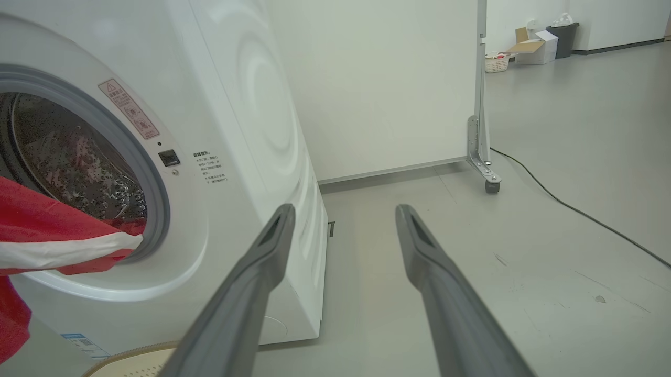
1. farther from camera: the point at (452, 40) or the point at (537, 258)?
The point at (452, 40).
2. farther from camera: the point at (476, 167) or the point at (178, 262)?
The point at (476, 167).
3. farther from camera: the point at (391, 359) or the point at (595, 159)?
The point at (595, 159).
4. Depth of the point at (332, 143) from the viewer, in m?
0.942m.
5. In the actual world, the point at (332, 143) is how far from the point at (595, 159), in m?
0.961m.
